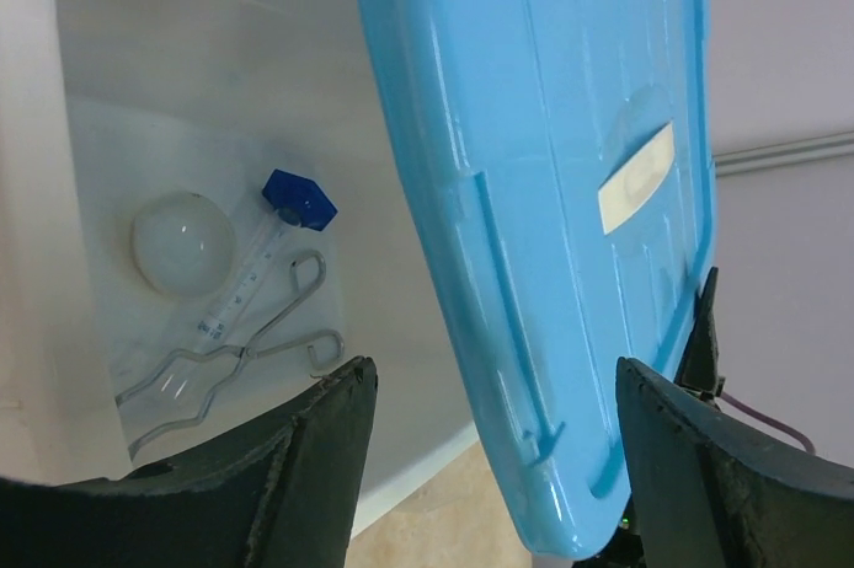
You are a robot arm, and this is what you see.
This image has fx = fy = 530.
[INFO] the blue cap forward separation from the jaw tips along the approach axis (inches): 9
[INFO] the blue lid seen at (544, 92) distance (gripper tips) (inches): 4
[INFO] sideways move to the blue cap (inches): 6 left
